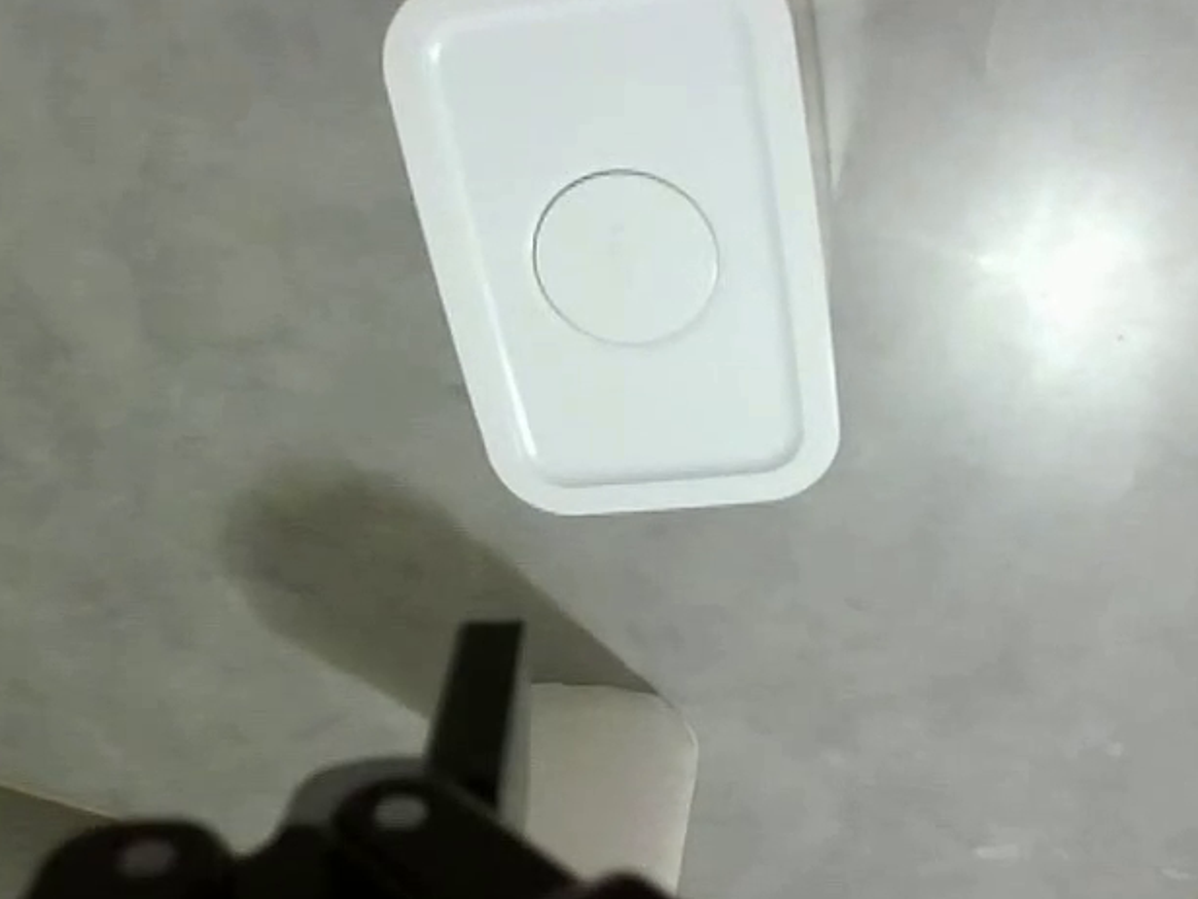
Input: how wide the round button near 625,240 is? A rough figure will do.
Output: I'd say 5 centimeters.
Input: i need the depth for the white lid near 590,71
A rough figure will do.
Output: About 36 centimeters from the camera.
